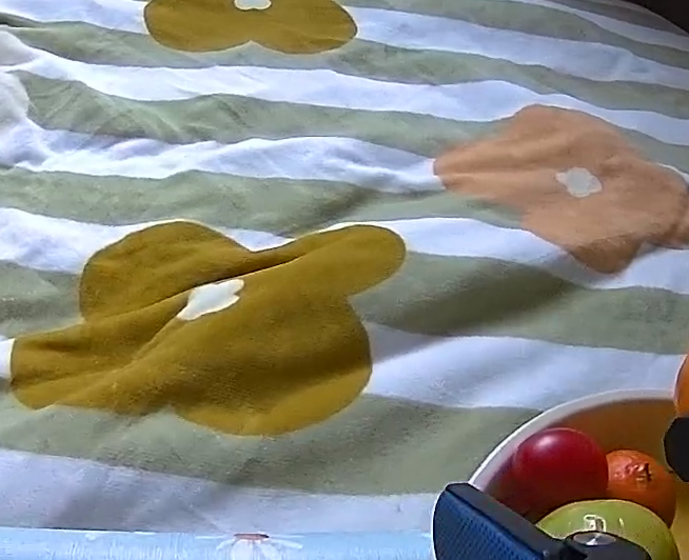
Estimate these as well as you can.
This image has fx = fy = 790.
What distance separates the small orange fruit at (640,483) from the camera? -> 24.7 cm
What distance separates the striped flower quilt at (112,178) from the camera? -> 69.1 cm
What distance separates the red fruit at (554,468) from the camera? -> 23.9 cm
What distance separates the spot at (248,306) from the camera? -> 55.3 cm
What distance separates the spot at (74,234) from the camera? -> 63.0 cm
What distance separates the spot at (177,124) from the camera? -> 75.5 cm
